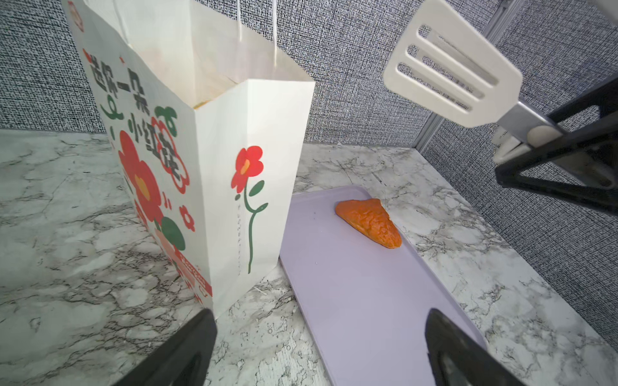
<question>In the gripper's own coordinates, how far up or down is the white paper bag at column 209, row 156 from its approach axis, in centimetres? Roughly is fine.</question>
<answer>5 centimetres up</answer>
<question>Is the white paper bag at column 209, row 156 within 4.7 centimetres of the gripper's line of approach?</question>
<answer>nope</answer>
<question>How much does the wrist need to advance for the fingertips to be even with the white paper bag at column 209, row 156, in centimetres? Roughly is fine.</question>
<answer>7 centimetres</answer>
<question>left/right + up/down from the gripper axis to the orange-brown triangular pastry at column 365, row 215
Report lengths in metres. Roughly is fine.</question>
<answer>0.10 metres right, then 0.13 metres down</answer>
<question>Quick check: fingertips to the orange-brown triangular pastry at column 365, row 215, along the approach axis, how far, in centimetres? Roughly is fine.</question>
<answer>31 centimetres</answer>
